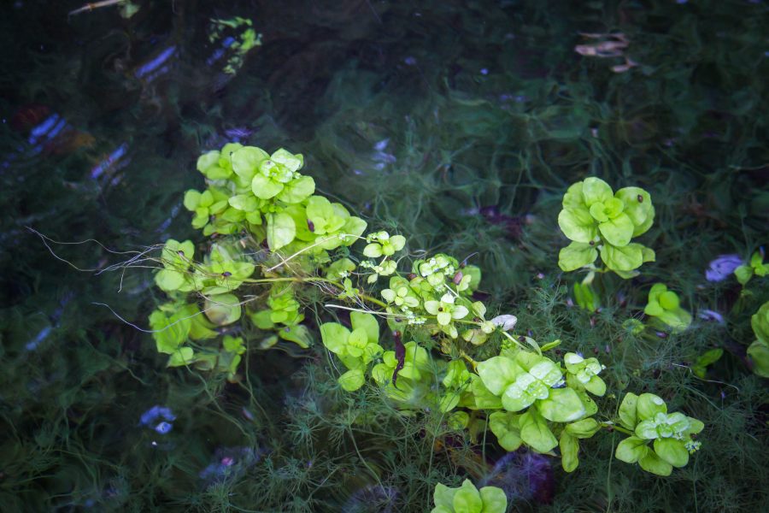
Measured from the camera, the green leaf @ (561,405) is 41 centimetres away.
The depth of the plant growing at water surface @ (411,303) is 44 centimetres.
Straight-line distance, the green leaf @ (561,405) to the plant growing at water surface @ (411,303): 9 centimetres.
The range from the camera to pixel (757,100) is 60 centimetres.
